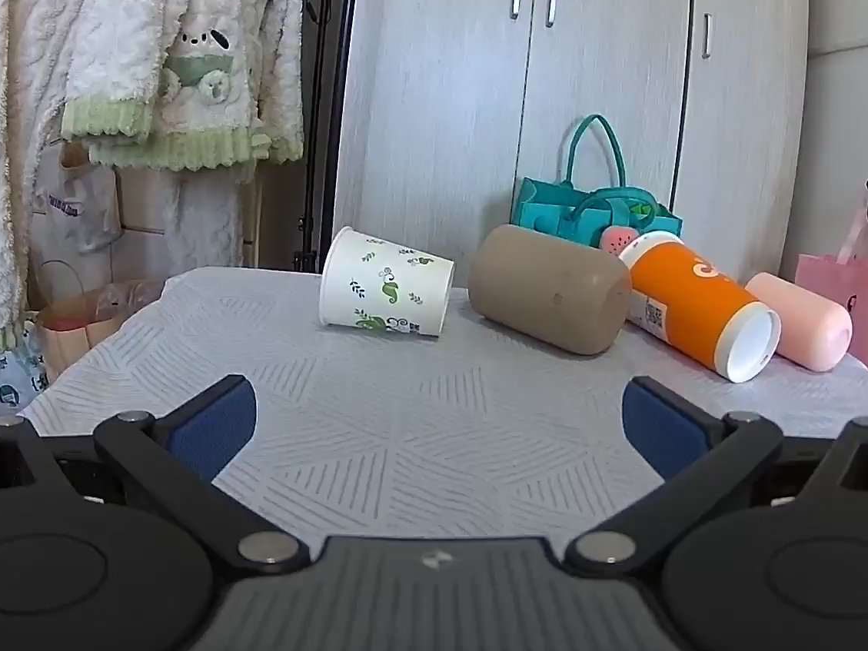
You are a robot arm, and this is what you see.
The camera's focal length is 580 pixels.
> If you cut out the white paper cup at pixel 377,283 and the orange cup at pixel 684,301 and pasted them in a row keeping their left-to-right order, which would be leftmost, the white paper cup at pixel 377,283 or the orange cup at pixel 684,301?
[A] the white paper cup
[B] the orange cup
[A]
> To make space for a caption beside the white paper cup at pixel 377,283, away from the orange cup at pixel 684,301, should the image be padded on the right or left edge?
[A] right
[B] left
[B]
